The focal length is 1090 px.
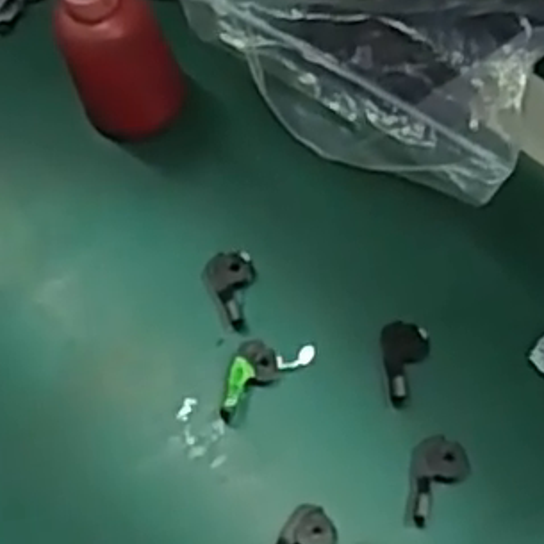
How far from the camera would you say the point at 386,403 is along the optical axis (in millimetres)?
595

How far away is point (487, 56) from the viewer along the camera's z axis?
1.880ft

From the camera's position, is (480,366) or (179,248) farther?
(179,248)

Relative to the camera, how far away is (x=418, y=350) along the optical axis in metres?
0.602

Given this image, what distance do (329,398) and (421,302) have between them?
0.075 meters

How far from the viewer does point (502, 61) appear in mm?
571

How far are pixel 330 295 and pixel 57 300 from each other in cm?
16.4

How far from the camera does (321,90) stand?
22.94 inches

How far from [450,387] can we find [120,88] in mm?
259

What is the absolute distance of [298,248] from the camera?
0.640m

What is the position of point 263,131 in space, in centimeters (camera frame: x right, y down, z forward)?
(-0.6, -8.7, 67.3)

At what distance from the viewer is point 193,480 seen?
1.975 feet

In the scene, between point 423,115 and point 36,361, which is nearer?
point 423,115

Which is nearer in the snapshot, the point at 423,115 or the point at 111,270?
the point at 423,115

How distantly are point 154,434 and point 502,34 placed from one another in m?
0.290

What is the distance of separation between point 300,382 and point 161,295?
0.100 meters

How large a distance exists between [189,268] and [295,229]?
0.066 m

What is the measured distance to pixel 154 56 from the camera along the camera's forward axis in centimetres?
64.1

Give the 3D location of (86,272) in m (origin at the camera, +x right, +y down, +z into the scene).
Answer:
(-0.111, 0.000, 0.667)

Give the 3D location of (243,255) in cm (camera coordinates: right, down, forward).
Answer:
(-1.6, -0.9, 63.3)

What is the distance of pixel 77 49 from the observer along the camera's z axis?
0.629m
